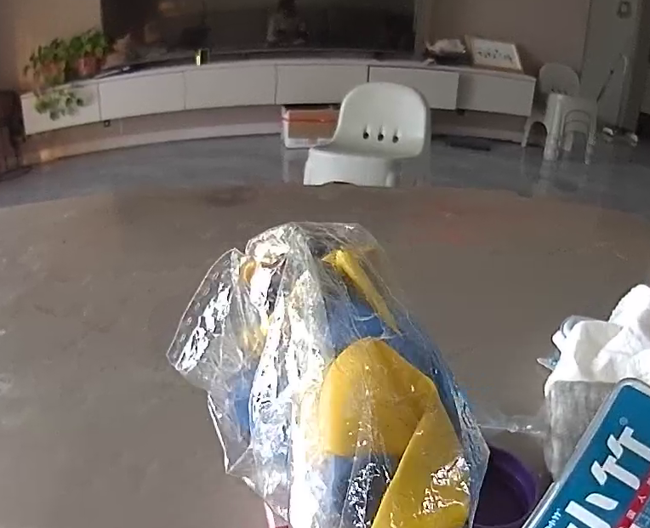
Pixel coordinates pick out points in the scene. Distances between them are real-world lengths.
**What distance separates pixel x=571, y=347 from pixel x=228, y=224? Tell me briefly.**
They're about 34cm apart.

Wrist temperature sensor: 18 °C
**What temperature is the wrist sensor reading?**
18 °C

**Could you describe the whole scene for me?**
A clear plastic bag holding something blue and yellow is in front of the camera, above a brownish table, with a white cloth and a blue package with white Chinese characters at the right. Beyond the table is a room with a shiny grey floor, white plastic chairs and a long white cabinet. A large dark screen is above the cabinet, and a leafy plant is at its left end.

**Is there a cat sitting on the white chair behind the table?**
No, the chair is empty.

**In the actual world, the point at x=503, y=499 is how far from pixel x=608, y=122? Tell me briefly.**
Just about 477cm.

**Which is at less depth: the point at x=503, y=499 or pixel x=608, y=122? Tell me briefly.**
The point at x=503, y=499 is the nearer one.

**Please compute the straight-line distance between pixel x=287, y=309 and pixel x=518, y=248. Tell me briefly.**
roughly 40cm

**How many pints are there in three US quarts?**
There are six US pints in three US quarts.

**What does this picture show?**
It shows a clear plastic bag with blue and yellow contents in front of a table, in a room with white chairs and a long low cabinet.

